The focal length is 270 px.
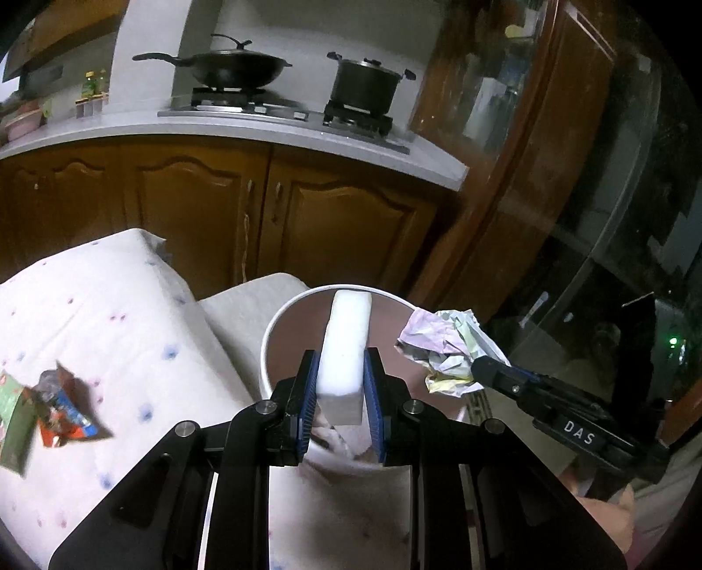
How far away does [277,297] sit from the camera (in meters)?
0.589

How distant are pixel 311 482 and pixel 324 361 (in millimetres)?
126

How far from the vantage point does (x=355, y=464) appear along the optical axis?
16.0 cm

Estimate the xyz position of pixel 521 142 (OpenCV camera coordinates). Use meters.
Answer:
(0.395, -0.314, 0.420)

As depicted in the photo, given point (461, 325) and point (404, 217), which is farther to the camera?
point (404, 217)

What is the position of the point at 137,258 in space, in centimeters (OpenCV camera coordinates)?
(-25.3, -3.7, 27.2)

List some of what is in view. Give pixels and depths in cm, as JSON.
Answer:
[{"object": "lidded black wok", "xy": [233, 65], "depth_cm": 54.8}, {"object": "white foam block", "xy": [344, 350], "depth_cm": 11.9}, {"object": "white bucket", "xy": [280, 324], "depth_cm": 24.9}, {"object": "dark stockpot", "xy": [367, 85], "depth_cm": 64.5}, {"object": "pale countertop", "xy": [272, 131], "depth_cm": 51.0}]

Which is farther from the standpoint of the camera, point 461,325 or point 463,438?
point 461,325

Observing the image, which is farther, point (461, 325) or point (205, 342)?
point (205, 342)

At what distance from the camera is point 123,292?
228mm

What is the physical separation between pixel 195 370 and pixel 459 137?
92.6 cm

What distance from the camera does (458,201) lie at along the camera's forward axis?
2.163ft

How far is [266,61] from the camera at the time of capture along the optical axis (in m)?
0.569

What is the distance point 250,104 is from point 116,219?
1.754 ft

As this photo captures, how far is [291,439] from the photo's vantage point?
0.070 meters

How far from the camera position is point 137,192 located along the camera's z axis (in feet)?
1.883

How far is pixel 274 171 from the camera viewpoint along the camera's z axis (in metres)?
0.592

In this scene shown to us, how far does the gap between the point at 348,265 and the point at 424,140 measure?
0.529 meters
